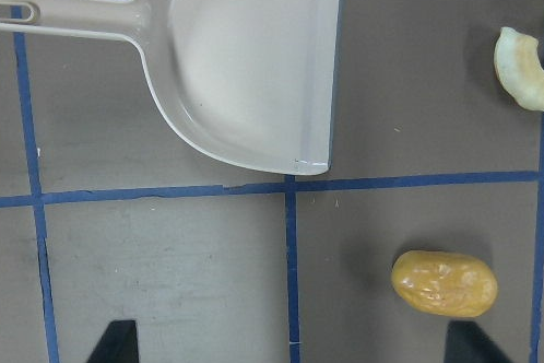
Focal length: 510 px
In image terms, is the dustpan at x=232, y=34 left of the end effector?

Yes.

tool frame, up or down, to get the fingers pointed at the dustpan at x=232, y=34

Up.

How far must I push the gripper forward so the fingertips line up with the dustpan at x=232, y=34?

0.33 metres.

